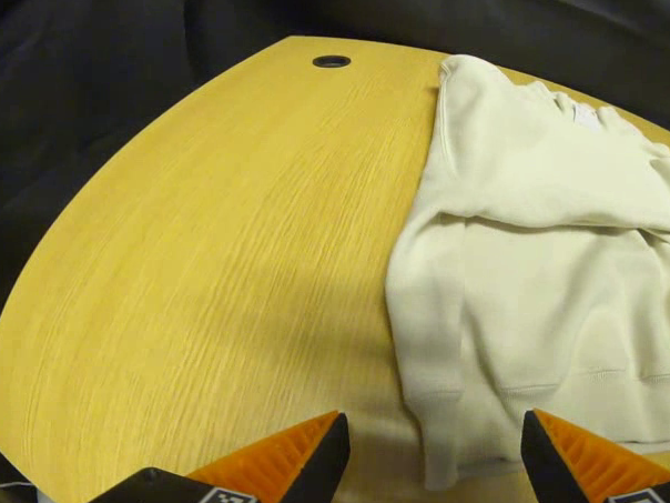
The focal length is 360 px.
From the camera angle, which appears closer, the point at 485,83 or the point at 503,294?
the point at 503,294

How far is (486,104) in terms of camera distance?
267 millimetres

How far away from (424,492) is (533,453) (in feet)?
0.219

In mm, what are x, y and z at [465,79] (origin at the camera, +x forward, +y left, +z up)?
(293, -112, 194)

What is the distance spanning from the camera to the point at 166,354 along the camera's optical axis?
188 millimetres

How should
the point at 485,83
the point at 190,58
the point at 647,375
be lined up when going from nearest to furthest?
the point at 647,375
the point at 485,83
the point at 190,58

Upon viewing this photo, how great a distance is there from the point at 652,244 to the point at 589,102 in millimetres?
376

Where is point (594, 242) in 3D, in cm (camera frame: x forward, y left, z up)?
(20.5, -18.3, 1.0)

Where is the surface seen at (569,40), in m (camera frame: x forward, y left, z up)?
(0.381, -0.330, 0.402)

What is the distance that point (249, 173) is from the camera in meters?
0.277

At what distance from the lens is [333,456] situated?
0.117 metres

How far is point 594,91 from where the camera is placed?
436 millimetres

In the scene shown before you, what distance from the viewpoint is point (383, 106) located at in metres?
0.348

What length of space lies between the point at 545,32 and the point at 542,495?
0.638 m

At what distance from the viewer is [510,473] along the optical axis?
13.1cm

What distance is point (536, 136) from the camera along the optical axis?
261mm

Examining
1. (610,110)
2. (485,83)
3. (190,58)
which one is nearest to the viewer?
(485,83)

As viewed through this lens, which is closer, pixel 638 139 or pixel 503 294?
pixel 503 294

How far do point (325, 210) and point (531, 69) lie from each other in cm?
49.3

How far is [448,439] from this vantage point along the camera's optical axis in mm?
143

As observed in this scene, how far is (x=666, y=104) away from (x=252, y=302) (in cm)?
72.1

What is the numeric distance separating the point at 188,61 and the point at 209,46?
55 millimetres
